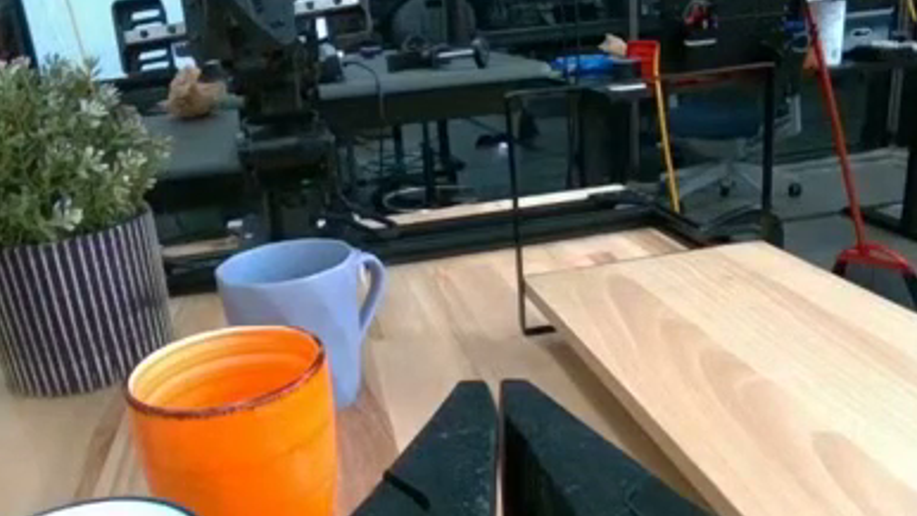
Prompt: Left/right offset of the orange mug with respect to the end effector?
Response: 0.094 metres to the left

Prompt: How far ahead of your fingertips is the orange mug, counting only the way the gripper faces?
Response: 0.165 metres

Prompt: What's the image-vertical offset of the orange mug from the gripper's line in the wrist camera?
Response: 0.099 metres down

